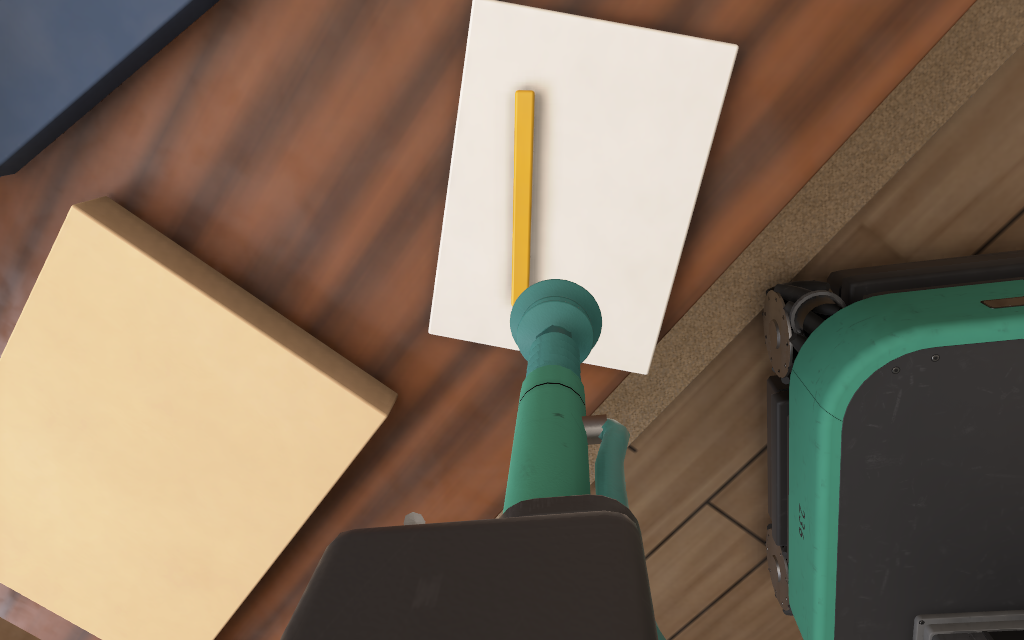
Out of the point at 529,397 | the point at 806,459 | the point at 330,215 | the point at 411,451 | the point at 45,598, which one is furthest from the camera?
the point at 806,459

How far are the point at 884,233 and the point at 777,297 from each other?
0.184 meters

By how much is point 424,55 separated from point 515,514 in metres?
0.356

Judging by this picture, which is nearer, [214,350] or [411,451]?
[214,350]

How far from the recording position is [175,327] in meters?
0.449

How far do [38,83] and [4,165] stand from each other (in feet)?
0.217

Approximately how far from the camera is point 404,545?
62 mm

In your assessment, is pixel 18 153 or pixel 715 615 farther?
pixel 715 615

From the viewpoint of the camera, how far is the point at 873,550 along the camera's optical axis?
0.746 meters

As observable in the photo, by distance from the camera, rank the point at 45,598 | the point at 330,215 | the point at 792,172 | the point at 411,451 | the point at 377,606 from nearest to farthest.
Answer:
the point at 377,606, the point at 792,172, the point at 330,215, the point at 411,451, the point at 45,598

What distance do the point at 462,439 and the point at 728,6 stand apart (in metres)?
0.347

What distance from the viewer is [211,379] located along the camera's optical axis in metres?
0.462

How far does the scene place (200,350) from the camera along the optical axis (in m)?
0.454

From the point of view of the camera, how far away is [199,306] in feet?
1.449

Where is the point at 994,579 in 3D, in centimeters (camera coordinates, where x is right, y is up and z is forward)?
(55.8, -30.0, 74.7)

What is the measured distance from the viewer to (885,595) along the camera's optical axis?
76.7 centimetres

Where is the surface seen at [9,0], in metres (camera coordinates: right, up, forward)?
(-0.301, 0.191, 0.387)

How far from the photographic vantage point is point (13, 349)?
466 mm

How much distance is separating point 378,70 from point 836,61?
281 mm

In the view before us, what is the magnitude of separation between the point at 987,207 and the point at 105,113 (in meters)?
0.991

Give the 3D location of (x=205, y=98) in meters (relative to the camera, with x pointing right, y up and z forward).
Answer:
(-0.202, 0.146, 0.426)

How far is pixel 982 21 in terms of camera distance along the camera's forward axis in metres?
0.764
